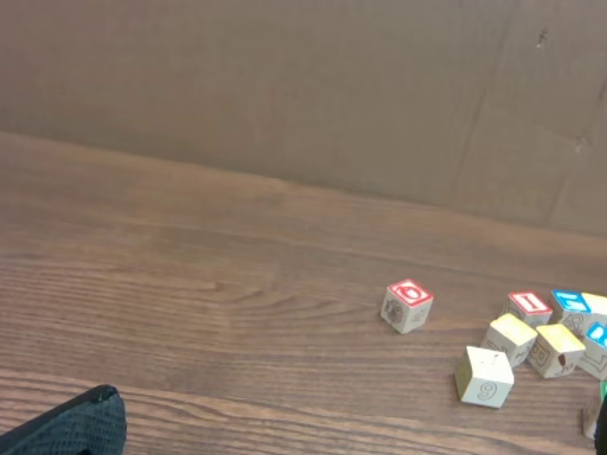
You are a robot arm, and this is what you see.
(1) If a crop mistakenly cut the pale cube located at x=557, y=349 out of the photo, which half was kept, right or left?
Solution: left
(2) To push the pale cube located at x=557, y=349 off the farther of the photo's left and right edges, which side of it do I poke, left or right?
Solution: right
